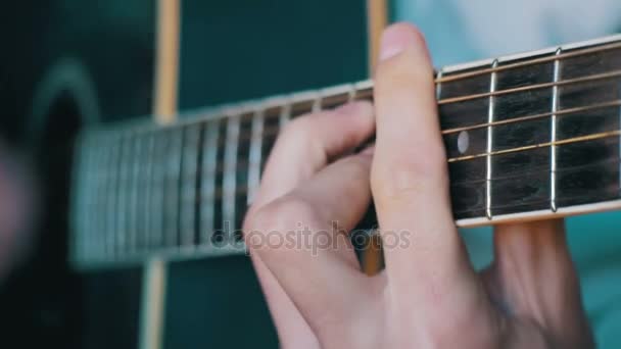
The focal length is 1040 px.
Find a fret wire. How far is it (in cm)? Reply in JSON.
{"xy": [554, 134], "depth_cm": 28.1}
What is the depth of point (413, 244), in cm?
28.1
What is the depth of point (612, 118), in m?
0.272
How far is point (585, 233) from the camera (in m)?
0.369
